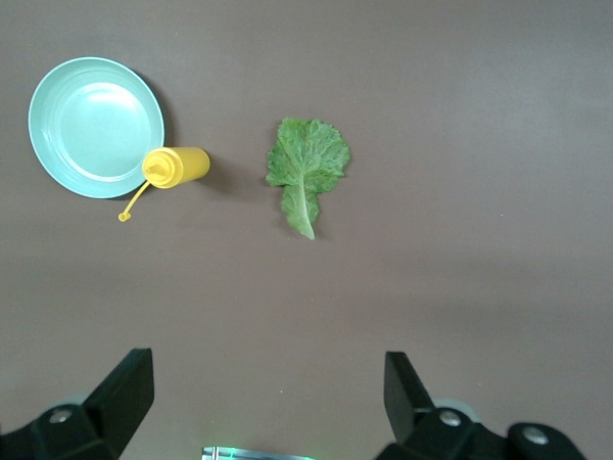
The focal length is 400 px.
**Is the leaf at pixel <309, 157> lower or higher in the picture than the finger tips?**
higher

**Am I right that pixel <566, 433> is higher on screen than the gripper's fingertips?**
no

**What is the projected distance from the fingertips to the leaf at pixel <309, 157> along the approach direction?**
roughly 42 centimeters

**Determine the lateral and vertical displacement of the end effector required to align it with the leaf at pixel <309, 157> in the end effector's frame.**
right by 3 centimeters, up by 10 centimeters

